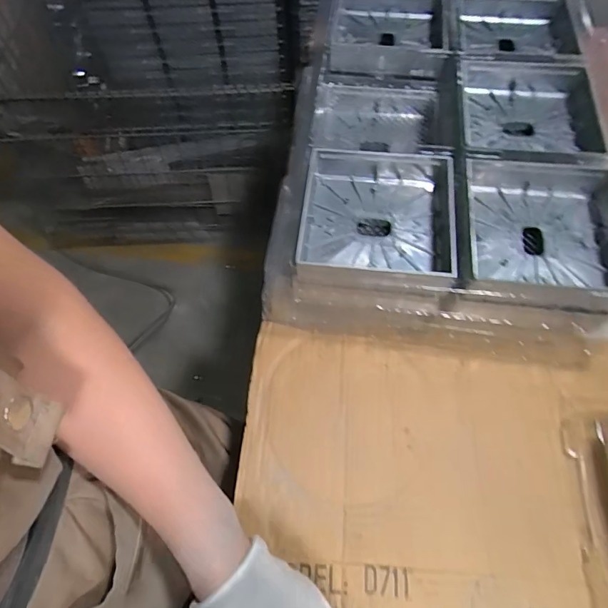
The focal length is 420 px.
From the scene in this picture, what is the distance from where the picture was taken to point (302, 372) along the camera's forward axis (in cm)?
42.6

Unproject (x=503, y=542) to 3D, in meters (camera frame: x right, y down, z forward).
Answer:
(0.170, 0.203, 0.358)

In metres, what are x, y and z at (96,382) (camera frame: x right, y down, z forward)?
(-0.140, 0.053, 0.283)

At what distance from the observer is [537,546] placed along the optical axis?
35.7cm

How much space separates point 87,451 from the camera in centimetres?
28.1

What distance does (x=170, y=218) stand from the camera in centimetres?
136.7

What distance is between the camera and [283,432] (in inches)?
15.83

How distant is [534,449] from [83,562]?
0.38 meters

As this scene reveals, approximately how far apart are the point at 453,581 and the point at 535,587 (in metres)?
0.07

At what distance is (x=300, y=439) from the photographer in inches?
15.76

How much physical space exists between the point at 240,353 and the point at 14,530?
1.01 meters

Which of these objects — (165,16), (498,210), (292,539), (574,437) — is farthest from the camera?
(165,16)

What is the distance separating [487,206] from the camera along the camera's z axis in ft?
1.43

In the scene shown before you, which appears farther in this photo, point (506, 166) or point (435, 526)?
point (506, 166)

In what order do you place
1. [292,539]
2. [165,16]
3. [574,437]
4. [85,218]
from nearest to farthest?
[292,539] < [574,437] < [165,16] < [85,218]

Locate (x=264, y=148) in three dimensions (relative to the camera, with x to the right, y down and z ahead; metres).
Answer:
(-0.102, -0.400, 1.080)

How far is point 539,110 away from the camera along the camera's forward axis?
0.49 m

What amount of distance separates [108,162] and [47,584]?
106.1 cm

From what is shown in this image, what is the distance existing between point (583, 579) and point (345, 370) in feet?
0.85

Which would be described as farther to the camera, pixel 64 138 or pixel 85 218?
pixel 85 218

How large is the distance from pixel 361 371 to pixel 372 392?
23mm

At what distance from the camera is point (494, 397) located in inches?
16.33

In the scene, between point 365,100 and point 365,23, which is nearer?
point 365,100
